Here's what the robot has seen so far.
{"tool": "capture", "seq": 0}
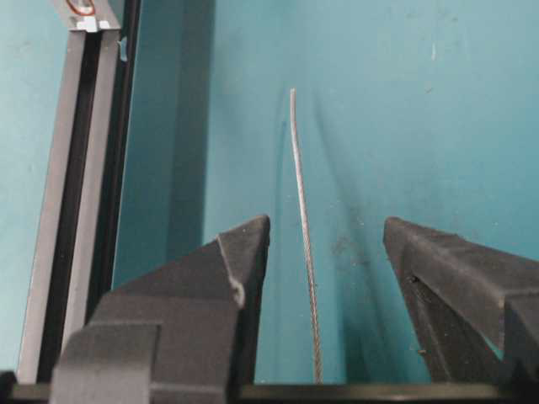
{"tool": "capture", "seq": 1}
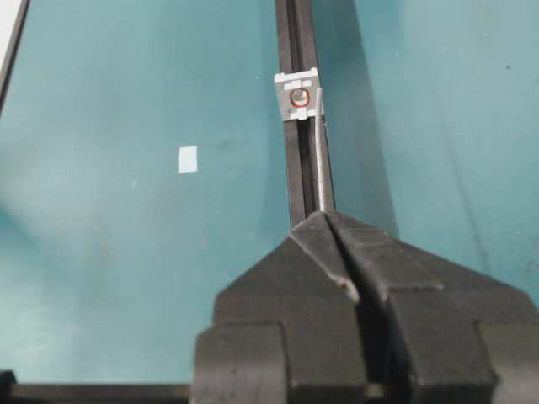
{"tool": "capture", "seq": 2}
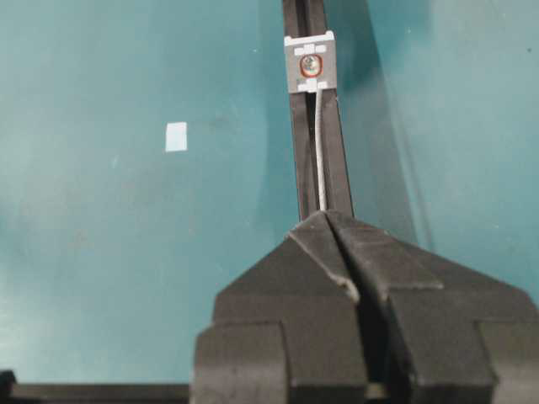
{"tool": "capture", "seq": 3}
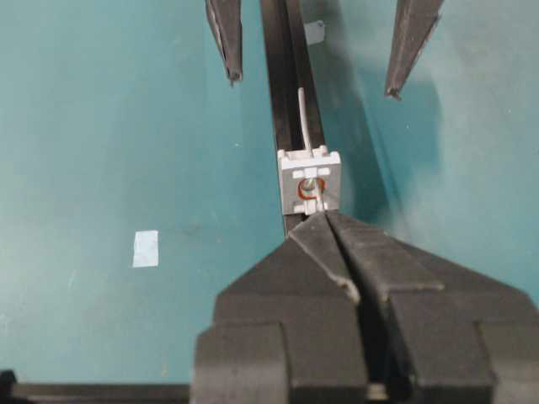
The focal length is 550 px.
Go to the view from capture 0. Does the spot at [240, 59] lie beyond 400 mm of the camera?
No.
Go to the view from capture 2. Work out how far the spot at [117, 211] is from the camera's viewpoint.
Estimated at 256 mm.
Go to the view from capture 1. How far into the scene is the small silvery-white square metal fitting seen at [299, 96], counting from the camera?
Around 246 mm.
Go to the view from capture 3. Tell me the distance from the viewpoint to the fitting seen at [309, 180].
180 mm.
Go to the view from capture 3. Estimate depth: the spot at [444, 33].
302 mm from the camera.
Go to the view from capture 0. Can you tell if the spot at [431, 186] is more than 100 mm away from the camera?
Yes.
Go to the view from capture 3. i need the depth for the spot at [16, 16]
It's 336 mm away.
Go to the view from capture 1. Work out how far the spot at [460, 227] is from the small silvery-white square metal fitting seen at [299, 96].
~97 mm
